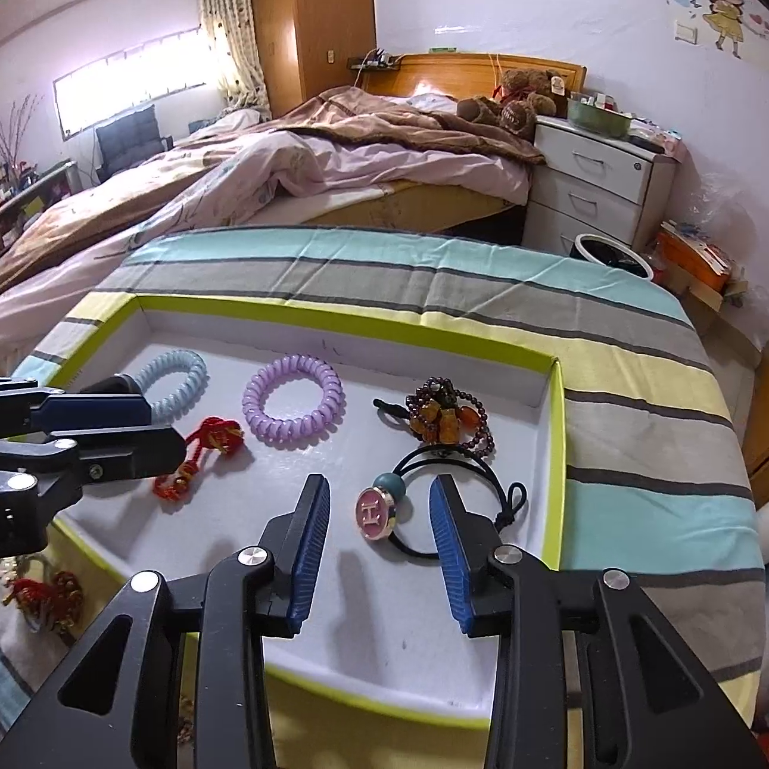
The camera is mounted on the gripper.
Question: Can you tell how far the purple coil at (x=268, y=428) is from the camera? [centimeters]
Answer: approx. 16.8 cm

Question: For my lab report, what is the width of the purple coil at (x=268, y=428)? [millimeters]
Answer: approx. 51 mm

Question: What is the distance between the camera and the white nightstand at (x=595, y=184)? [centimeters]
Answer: approx. 80.2 cm

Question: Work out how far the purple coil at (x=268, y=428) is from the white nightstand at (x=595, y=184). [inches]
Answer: approx. 44.6 in

